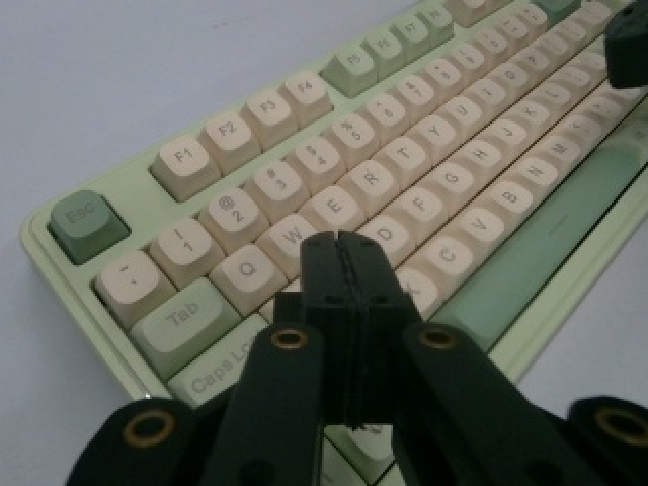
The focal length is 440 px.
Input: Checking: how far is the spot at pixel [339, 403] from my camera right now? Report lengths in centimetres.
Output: 7.5cm
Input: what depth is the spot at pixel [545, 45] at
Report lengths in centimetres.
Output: 21.8cm
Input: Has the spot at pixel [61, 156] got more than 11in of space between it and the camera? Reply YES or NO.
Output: NO
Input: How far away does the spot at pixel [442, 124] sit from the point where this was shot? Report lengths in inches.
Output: 7.0in
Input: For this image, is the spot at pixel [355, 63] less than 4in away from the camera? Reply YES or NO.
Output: NO
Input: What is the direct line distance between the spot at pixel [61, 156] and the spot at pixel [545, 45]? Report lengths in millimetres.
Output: 232mm
